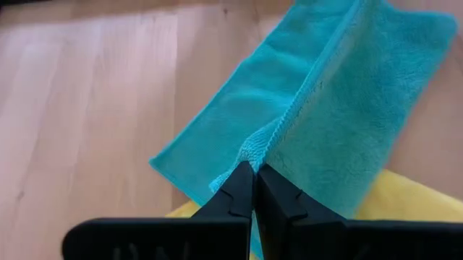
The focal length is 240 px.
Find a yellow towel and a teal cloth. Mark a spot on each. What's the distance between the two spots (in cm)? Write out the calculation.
Yellow towel: pixel (399, 199), depth ≈ 18.1 cm
Teal cloth: pixel (306, 112), depth ≈ 20.4 cm
Difference in the image plane ≈ 9.7 cm
Depth difference = 20.4 − 18.1 = 2.3 cm
Distance = √(difference in the image plane² + depth difference²) = √(9.7² + 2.3²) = 10.0 cm
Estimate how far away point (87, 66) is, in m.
0.257
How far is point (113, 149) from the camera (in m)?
0.218
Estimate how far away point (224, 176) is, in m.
0.195
